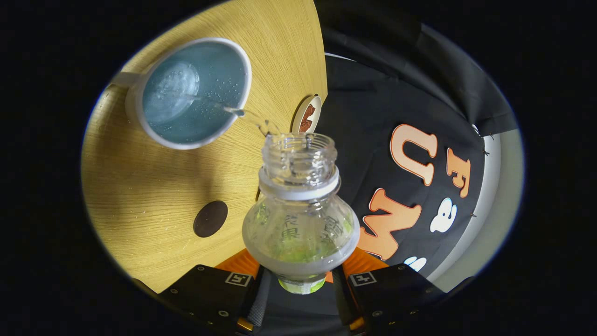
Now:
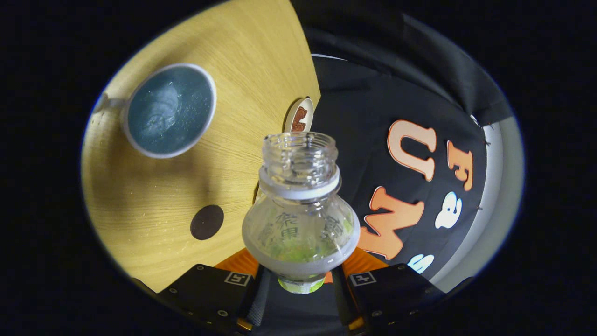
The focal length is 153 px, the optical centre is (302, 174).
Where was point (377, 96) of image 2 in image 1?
[383, 99]
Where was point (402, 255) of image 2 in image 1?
[397, 257]
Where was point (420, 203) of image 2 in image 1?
[418, 207]
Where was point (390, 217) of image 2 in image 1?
[388, 218]
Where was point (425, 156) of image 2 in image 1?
[425, 161]
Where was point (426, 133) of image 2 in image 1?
[427, 139]
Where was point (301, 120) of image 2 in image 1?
[308, 117]
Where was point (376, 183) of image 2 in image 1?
[376, 185]
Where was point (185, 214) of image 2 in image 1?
[189, 211]
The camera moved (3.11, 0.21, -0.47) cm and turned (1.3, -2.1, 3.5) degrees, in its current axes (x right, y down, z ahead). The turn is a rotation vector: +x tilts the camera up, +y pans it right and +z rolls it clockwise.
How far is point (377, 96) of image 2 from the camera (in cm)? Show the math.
Same point in image 1: (383, 99)
Lens distortion: too large to triangulate
Depth ≈ 65.4 cm
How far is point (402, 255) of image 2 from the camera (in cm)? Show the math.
Same point in image 1: (397, 257)
Lens distortion: too large to triangulate
Depth ≈ 49.7 cm
